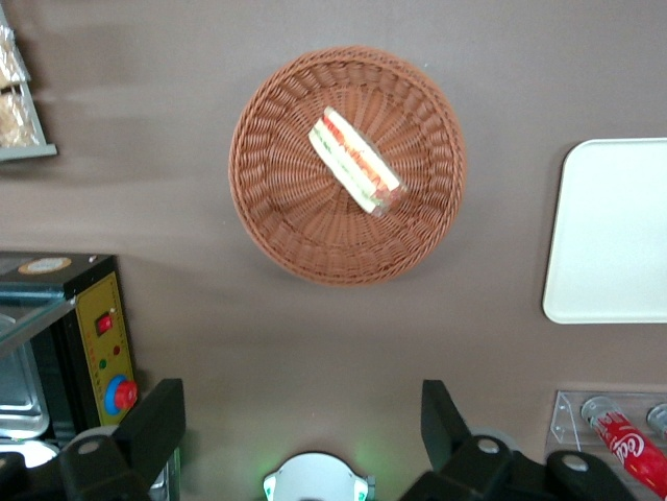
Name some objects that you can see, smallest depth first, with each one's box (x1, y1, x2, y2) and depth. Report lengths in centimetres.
plastic wrapped bread: [308, 106, 406, 215]; 45.4 cm
black and yellow toaster oven: [0, 252, 138, 448]; 50.4 cm
gray rack: [0, 4, 57, 162]; 52.4 cm
brown wicker basket: [229, 46, 466, 285]; 55.7 cm
red soda can: [582, 397, 667, 500]; 56.4 cm
white tray: [543, 139, 667, 324]; 57.7 cm
gray rack: [546, 391, 667, 501]; 67.1 cm

